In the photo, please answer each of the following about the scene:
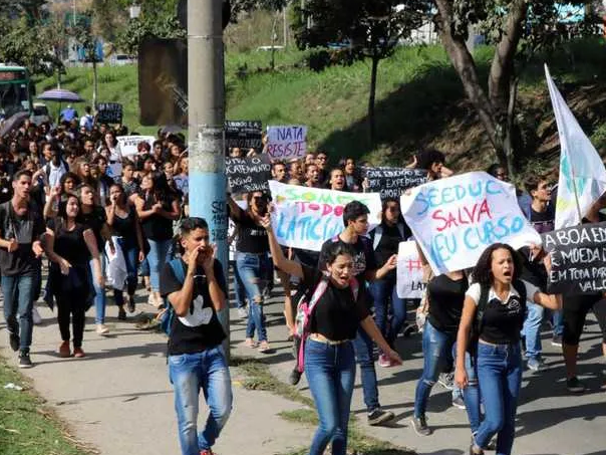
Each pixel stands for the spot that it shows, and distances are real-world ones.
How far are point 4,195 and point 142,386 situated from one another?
170 inches

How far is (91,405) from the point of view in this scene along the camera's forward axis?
9687 millimetres

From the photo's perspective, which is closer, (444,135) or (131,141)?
(131,141)

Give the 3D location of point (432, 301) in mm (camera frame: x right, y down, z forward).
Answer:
(946, 541, 8897)

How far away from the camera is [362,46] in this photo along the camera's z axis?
27.6 meters

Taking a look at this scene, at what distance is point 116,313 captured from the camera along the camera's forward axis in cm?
1424

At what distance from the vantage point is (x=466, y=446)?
8.59 m

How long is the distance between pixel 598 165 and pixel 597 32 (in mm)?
12531

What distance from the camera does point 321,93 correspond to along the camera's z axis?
115 feet

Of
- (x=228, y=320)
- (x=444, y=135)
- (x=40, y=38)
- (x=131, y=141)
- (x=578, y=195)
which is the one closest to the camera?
(x=578, y=195)

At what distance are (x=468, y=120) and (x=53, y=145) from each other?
36.2 ft

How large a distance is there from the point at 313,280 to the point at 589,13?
13.5 meters

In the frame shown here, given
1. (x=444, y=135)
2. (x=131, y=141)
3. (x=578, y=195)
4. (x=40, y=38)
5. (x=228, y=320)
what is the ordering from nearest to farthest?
(x=578, y=195) → (x=228, y=320) → (x=131, y=141) → (x=444, y=135) → (x=40, y=38)

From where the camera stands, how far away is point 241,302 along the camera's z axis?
1380 cm

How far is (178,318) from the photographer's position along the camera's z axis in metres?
7.30

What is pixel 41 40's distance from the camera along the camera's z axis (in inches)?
2258

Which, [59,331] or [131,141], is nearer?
[59,331]

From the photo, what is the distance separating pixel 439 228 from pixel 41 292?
24.8 feet

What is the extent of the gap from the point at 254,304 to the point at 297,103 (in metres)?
23.8

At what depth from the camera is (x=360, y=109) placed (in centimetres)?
3197

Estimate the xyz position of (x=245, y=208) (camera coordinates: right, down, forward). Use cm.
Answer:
(-58, -19, 1230)

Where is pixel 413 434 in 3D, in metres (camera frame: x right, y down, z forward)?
(0.81, 1.51, 8.91)
